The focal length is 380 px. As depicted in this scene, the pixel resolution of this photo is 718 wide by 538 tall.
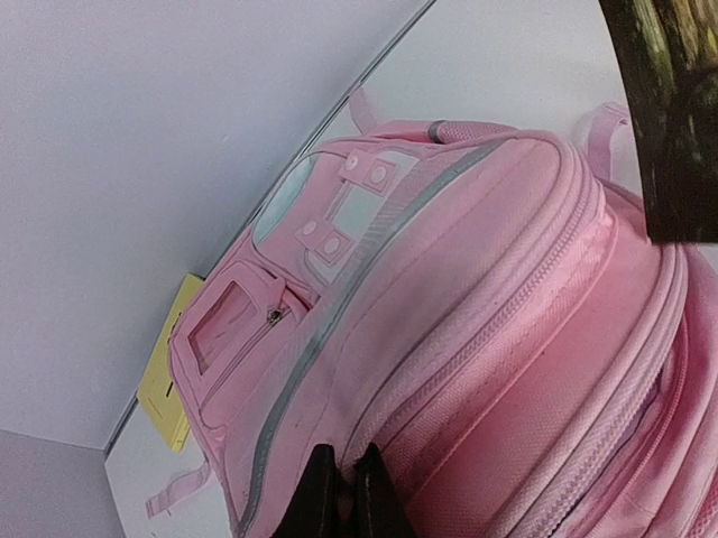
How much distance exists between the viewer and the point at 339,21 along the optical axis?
1.576 ft

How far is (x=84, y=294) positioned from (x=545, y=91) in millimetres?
623

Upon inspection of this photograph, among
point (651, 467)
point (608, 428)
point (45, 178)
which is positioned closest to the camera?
point (608, 428)

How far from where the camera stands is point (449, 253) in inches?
4.35

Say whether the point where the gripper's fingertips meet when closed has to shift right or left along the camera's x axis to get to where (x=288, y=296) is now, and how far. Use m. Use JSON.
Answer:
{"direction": "left", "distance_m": 0.039}

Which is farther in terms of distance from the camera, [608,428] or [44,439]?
[44,439]

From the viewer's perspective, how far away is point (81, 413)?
51.6 centimetres

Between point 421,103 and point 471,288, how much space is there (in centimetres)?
38.0

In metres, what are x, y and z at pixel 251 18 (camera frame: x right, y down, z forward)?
(-0.125, -0.312, 0.411)

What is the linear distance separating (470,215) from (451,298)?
0.033m

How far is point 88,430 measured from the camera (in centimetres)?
53.8

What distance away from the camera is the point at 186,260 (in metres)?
0.528

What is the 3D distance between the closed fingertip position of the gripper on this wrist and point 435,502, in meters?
0.026

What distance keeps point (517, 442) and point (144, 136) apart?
1.592ft

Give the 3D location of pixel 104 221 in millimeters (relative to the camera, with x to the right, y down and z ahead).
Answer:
(-318, -53, 425)

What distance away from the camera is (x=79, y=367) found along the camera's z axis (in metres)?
0.483

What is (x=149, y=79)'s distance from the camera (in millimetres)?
378

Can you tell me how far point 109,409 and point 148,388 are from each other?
0.155 m

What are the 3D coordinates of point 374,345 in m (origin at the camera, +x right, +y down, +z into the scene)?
(0.007, 0.023, 0.102)

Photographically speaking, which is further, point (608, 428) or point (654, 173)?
point (654, 173)

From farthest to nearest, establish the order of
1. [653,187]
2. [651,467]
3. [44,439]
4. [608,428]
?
[44,439] → [651,467] → [653,187] → [608,428]

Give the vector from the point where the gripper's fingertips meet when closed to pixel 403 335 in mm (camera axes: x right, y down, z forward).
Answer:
(14, -32, 5)

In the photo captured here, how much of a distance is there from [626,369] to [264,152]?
20.34 inches

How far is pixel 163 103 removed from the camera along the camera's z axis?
0.403m

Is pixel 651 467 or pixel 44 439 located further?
pixel 44 439

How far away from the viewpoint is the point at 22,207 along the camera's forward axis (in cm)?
34.5

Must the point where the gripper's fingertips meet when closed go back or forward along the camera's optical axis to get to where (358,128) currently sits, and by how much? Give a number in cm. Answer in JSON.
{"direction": "forward", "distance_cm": 37.2}
